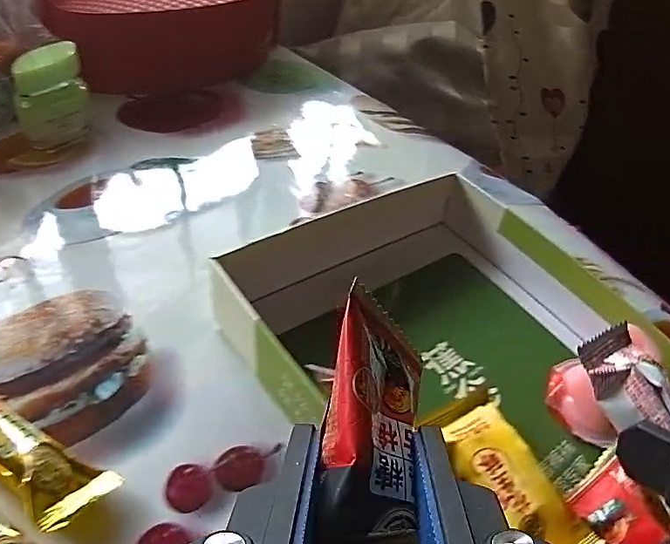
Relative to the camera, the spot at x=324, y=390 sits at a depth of 21 cm.
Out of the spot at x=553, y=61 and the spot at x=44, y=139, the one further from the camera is the spot at x=553, y=61.
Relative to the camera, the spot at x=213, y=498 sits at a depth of 18 cm.
